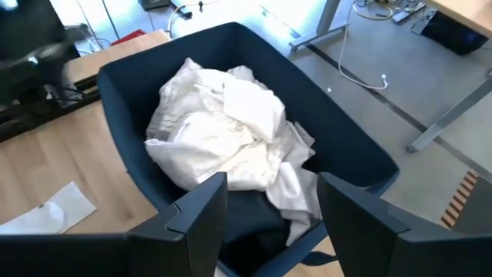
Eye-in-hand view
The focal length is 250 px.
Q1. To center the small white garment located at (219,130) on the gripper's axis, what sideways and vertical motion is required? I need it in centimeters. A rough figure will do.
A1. 5 cm to the left, then 6 cm down

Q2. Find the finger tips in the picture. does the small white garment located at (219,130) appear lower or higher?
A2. higher

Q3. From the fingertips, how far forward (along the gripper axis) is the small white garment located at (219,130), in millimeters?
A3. 239 mm

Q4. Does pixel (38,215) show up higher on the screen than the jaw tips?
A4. no

